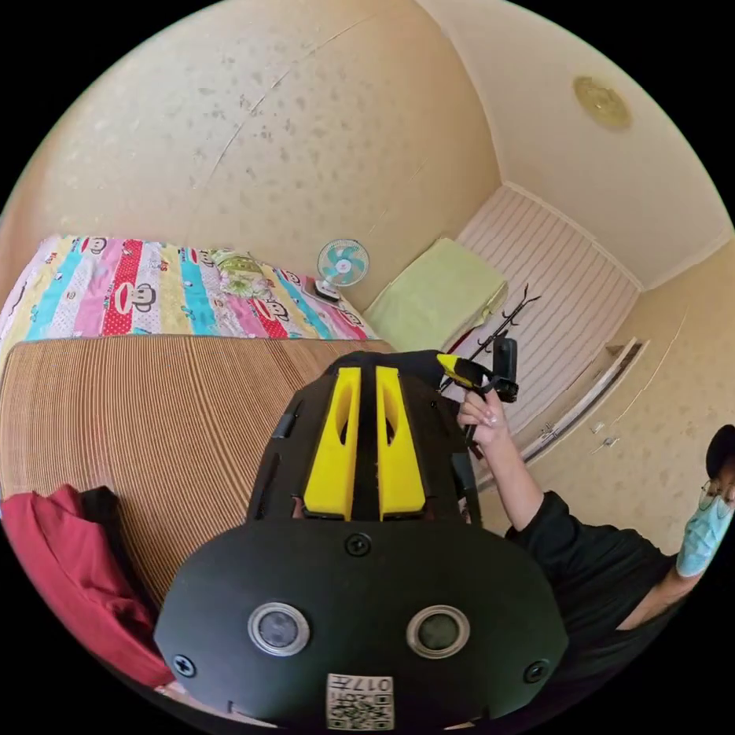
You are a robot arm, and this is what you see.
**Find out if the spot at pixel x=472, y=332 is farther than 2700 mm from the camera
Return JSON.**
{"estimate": false}

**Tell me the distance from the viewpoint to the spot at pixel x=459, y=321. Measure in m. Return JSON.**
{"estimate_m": 1.883}

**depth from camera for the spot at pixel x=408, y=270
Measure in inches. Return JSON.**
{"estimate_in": 81.7}

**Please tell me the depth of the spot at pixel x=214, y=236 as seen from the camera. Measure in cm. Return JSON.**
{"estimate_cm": 92.7}

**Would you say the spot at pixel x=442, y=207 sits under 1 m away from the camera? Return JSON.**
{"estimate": false}

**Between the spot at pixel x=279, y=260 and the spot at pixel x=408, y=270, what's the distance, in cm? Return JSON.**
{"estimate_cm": 127.3}

